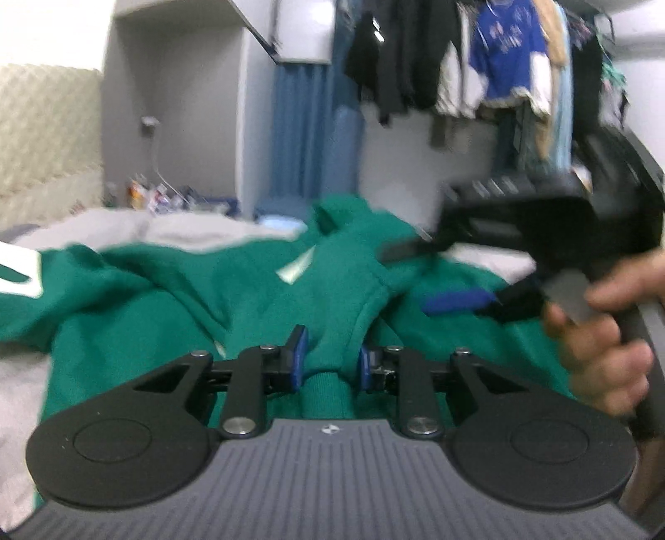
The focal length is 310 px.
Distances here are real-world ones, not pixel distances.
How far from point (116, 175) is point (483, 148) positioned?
7.700 ft

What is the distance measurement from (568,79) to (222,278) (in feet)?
6.206

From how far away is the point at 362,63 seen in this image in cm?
154.3

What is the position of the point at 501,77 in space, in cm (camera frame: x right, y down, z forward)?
(87.1, -94.9, 122.8)

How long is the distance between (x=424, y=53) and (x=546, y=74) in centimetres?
62.5

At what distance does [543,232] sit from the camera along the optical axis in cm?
12.5

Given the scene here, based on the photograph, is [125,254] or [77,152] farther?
[77,152]

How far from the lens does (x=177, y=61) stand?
3.469 ft

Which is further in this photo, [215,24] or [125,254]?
[215,24]

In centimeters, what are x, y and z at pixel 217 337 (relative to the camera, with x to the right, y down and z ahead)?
(-11.5, 7.7, 29.1)

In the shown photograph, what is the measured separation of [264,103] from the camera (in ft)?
5.216

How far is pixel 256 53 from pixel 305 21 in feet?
2.434

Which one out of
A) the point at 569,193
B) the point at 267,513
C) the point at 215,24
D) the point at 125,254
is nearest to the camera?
the point at 267,513

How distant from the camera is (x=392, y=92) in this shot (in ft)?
3.923

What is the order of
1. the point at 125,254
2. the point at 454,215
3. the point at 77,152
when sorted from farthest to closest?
1. the point at 77,152
2. the point at 125,254
3. the point at 454,215

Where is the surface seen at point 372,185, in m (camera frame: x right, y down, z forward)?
(0.295, -0.555, 2.254)

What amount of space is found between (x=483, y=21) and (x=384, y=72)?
2.663 feet

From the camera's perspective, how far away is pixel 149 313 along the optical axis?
0.303 m

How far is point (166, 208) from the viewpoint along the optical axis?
1.135 meters

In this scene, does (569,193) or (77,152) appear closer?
(569,193)

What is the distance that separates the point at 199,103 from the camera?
1152 mm

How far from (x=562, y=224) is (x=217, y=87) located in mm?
1388

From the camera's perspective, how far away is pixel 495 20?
1.138 meters
